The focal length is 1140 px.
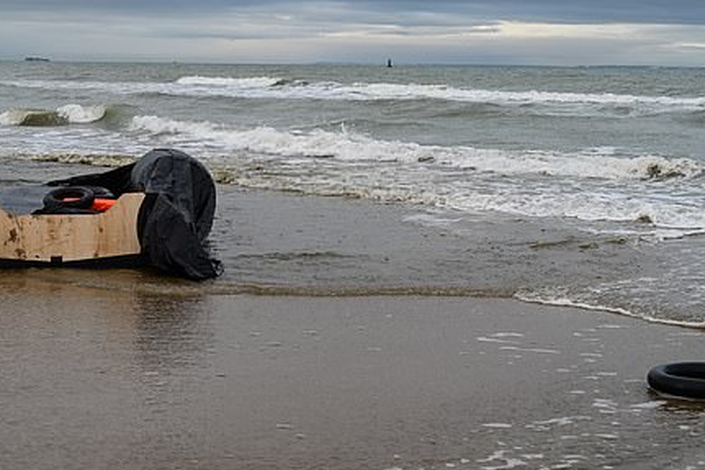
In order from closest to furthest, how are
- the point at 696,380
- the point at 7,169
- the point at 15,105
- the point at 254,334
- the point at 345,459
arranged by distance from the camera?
the point at 345,459 < the point at 696,380 < the point at 254,334 < the point at 7,169 < the point at 15,105

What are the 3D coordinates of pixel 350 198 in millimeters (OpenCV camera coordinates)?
(-20, -430, 13580)

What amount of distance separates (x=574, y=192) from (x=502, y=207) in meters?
2.05

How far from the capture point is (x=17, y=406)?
17.0 ft

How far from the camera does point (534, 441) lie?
16.3 feet

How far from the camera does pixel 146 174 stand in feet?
33.3

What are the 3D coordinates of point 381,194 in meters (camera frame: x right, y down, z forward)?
(0.36, -0.50, 14.02)

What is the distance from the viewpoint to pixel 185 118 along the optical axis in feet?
101

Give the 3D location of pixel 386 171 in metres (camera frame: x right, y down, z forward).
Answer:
(0.53, -0.98, 17.41)

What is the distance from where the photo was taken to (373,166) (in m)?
18.2

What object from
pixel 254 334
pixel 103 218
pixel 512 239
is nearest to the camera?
pixel 254 334

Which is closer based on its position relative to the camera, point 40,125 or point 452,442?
point 452,442

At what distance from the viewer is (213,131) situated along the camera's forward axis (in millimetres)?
25947

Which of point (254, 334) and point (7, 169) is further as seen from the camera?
point (7, 169)

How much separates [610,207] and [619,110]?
873 inches

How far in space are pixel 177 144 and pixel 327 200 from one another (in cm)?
1029

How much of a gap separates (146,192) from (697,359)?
4.85 metres

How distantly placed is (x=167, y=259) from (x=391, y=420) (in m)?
3.78

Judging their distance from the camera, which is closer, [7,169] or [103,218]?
[103,218]

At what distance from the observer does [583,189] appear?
15118 mm

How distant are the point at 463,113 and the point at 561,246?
2093 cm

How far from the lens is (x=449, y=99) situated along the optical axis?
38.4 metres

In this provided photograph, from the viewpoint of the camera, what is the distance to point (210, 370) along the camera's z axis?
596 cm
